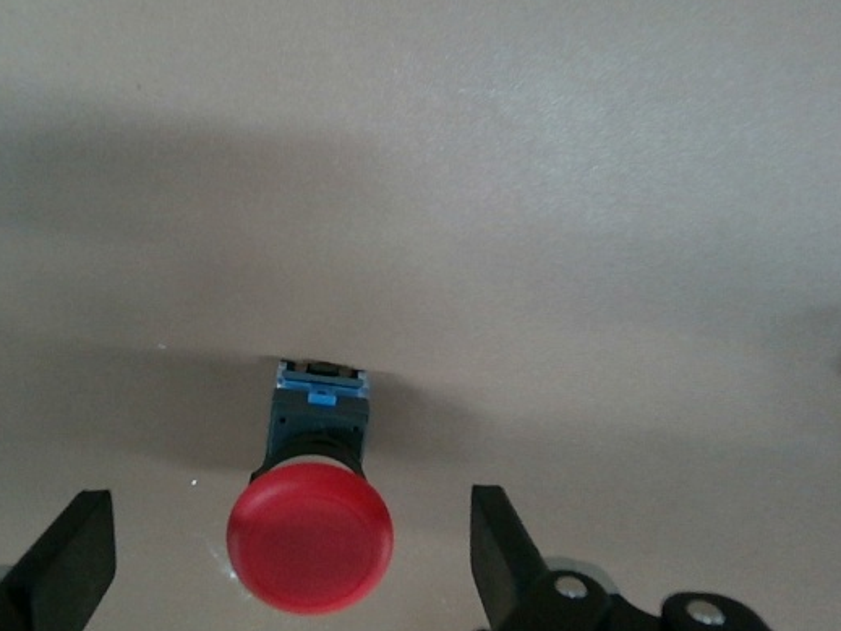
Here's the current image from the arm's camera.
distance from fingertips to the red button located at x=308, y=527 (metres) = 0.010
